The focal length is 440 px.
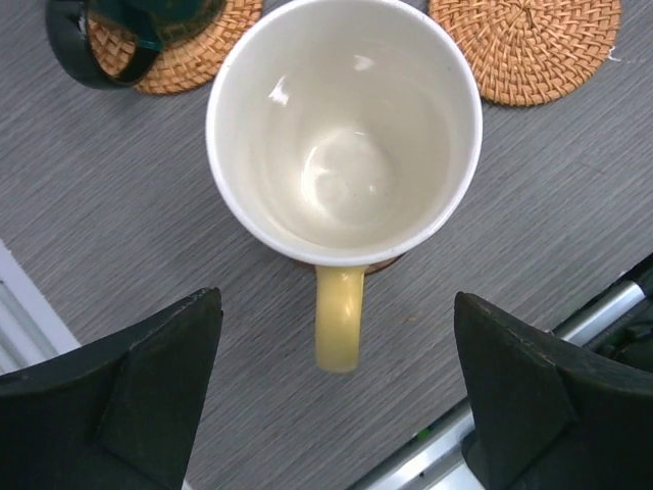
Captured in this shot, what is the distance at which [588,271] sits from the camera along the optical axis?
226mm

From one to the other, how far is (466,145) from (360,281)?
51mm

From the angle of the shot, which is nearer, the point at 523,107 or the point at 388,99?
the point at 388,99

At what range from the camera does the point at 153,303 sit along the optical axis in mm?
243

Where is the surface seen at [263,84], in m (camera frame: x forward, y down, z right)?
(0.141, -0.051, -0.020)

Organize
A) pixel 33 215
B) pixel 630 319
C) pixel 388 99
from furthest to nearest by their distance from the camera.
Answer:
pixel 33 215 → pixel 630 319 → pixel 388 99

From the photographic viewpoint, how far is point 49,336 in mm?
249

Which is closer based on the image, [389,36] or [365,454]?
[389,36]

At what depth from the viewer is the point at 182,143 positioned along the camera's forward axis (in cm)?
24.1

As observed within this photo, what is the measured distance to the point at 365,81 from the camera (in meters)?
0.153

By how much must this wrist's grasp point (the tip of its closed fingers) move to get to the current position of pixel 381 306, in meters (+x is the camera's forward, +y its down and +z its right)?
(0.085, 0.014, 0.026)

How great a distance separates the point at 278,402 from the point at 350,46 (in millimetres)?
181

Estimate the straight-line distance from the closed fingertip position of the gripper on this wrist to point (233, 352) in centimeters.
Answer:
11.3

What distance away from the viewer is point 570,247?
22.7cm

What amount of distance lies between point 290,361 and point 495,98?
17.5cm

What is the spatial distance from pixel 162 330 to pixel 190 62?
0.176 m

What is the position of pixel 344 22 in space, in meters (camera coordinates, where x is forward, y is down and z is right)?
(0.132, -0.067, 0.006)

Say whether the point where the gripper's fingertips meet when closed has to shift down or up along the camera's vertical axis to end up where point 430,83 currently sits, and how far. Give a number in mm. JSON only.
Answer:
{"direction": "up", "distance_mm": 69}

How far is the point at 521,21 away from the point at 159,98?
195 mm

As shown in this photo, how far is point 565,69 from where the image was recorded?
0.221m

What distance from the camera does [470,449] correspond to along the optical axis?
226mm

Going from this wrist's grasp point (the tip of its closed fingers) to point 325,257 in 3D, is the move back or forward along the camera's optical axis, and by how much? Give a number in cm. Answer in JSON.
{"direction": "back", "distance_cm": 2.8}

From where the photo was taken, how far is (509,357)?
0.099 meters

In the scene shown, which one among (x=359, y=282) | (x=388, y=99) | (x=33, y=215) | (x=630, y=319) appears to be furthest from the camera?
(x=33, y=215)

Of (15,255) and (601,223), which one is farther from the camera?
(15,255)

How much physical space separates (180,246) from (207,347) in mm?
116

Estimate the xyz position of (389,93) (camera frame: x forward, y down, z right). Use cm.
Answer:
(15.3, -5.3, 2.2)
